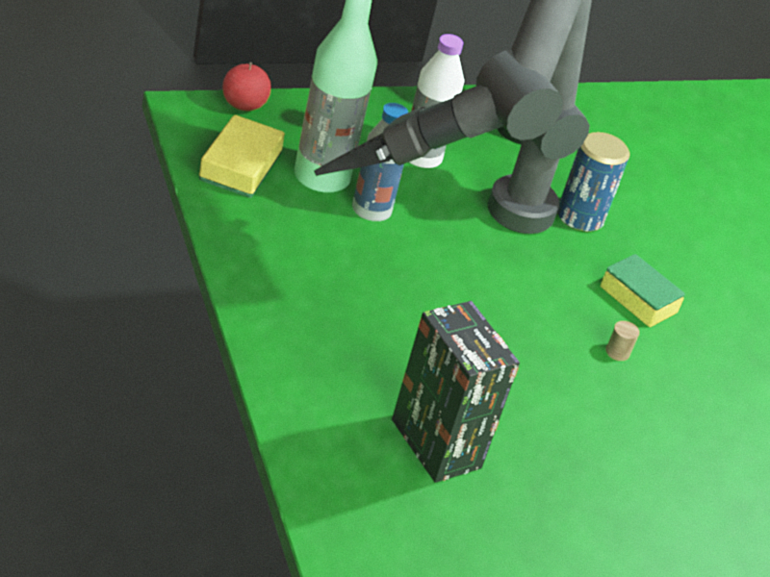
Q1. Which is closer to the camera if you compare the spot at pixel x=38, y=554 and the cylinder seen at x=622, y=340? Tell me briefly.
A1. Should be the cylinder seen at x=622, y=340.

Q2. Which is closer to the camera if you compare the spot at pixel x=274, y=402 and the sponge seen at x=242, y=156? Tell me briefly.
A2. Should be the spot at pixel x=274, y=402.

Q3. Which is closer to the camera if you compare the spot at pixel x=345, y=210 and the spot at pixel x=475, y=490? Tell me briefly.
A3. Should be the spot at pixel x=475, y=490.

